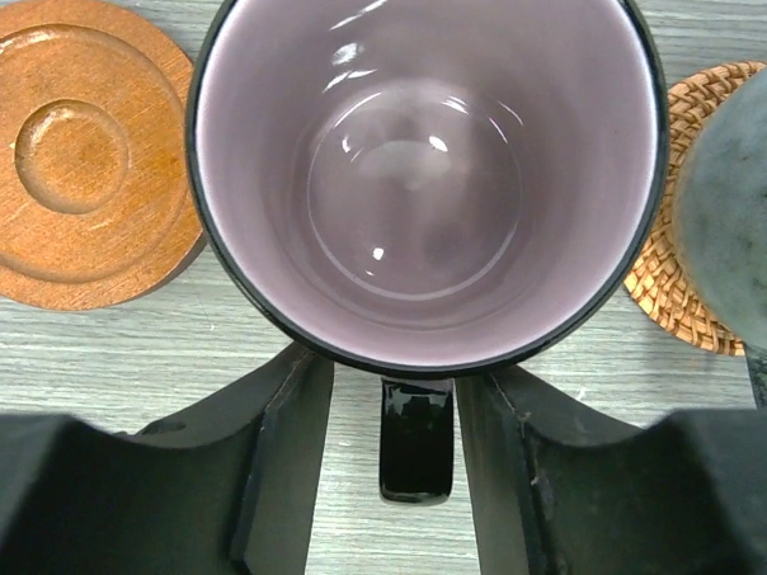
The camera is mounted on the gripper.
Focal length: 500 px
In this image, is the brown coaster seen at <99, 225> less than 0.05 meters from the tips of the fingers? no
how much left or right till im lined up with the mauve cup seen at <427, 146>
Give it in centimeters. 1.0 to the right
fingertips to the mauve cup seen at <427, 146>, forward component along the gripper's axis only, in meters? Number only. 0.040
